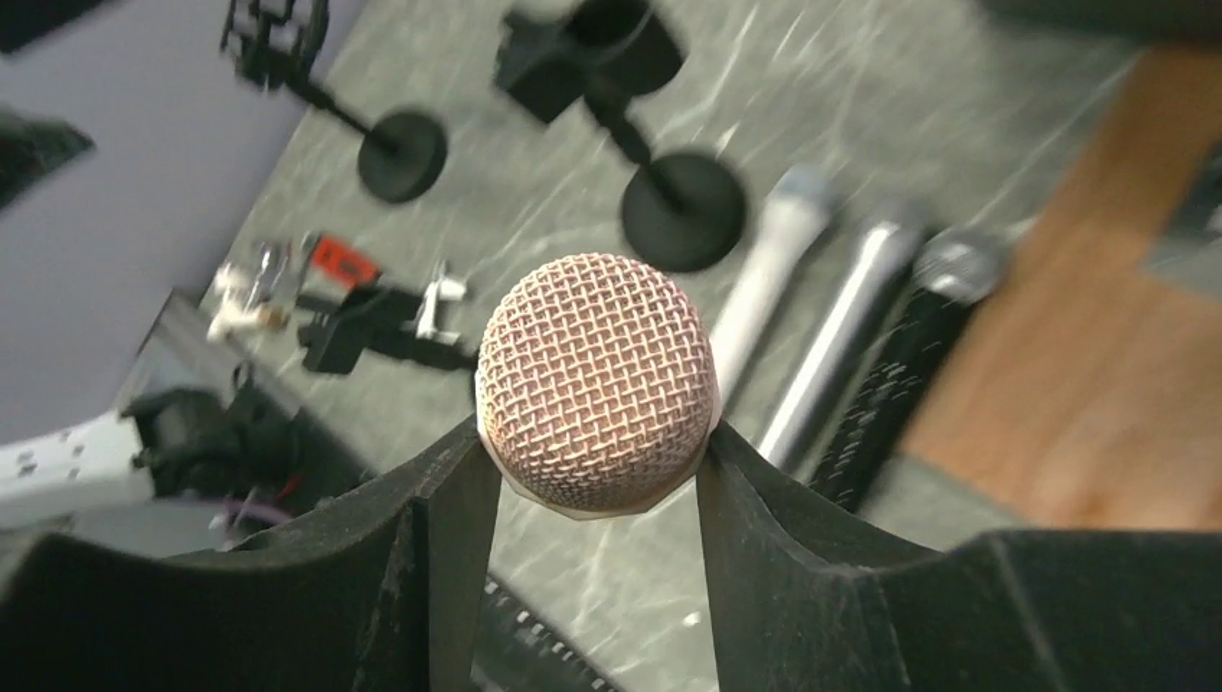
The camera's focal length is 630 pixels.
**Question:** If you cut the photo vertically between the silver microphone near column 892, row 234 and the pink microphone near column 595, row 375, would the pink microphone near column 595, row 375 be on the right-hand piece?
**Answer:** no

**Question:** If the photo were cut vertically halfway between the pink microphone near column 595, row 375 and the silver microphone near column 892, row 234, would the pink microphone near column 595, row 375 be on the left or right piece?
**Answer:** left

**Question:** Once the picture is rotated 180 degrees, which would have the larger top-origin y pixel value, the pink microphone near column 595, row 375 or the silver microphone near column 892, row 234?
**Answer:** the silver microphone

**Question:** In a NumPy image array indexed as img[row, col] with row 0 at the top, is the row index of the pink microphone near column 595, row 375 smaller than that of the silver microphone near column 892, row 234?
**Answer:** no

**Question:** For the silver microphone near column 892, row 234 and the pink microphone near column 595, row 375 to be equally far from the camera by moving only the pink microphone near column 595, row 375, should the pink microphone near column 595, row 375 go toward the camera or away from the camera?
**Answer:** away from the camera

